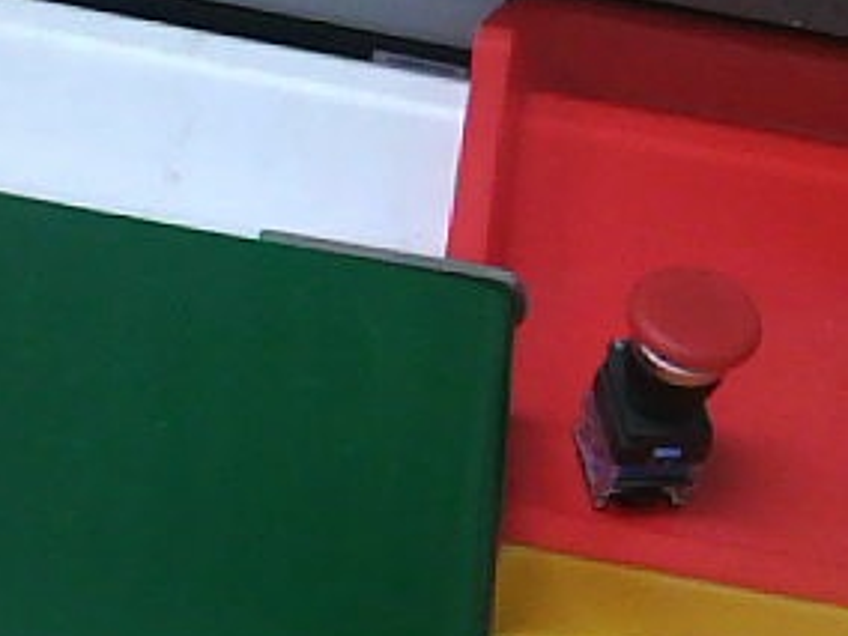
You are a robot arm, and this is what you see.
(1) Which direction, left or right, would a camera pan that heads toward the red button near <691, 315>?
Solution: Right.
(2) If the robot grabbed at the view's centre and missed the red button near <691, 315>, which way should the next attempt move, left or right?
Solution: Right.
